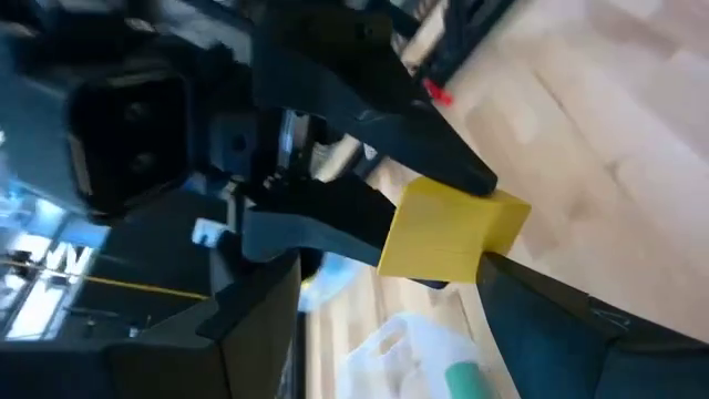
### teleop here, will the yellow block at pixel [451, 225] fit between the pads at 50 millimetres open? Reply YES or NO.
YES

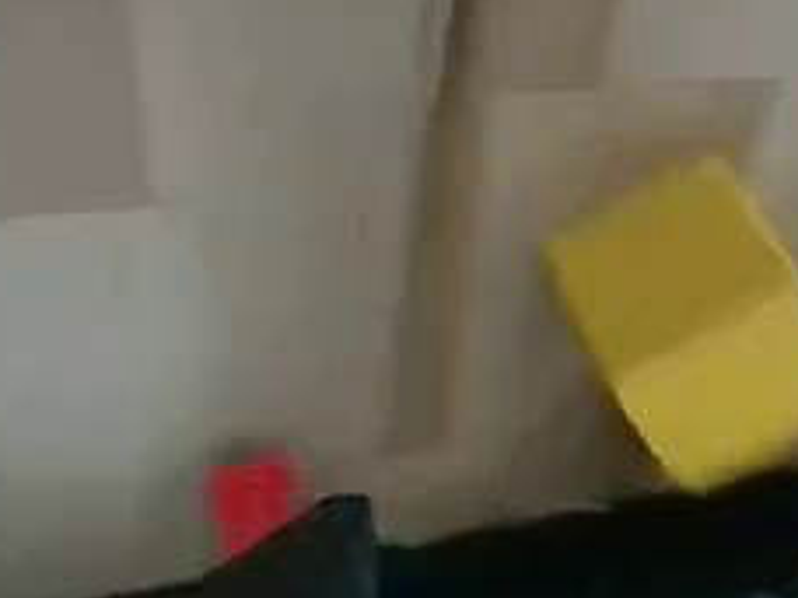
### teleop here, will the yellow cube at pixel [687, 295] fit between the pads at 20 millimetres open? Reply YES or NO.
NO

